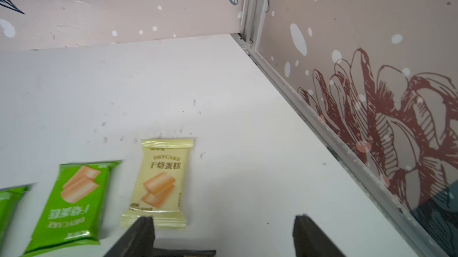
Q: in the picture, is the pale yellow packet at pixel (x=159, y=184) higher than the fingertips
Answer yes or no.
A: Yes.
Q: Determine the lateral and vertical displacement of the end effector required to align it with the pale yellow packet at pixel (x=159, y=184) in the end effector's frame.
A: To center the pale yellow packet at pixel (x=159, y=184) on the tool axis, the gripper moves 5.9 centimeters left and 6.1 centimeters down.
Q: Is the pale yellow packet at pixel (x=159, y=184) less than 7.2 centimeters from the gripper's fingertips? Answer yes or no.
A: No.
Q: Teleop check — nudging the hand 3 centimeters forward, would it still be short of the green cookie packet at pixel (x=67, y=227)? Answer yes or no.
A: Yes.
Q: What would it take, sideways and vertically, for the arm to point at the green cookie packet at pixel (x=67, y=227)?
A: Aiming the tool tip at the green cookie packet at pixel (x=67, y=227) without moving forward requires 12.0 centimeters left and 6.4 centimeters down.
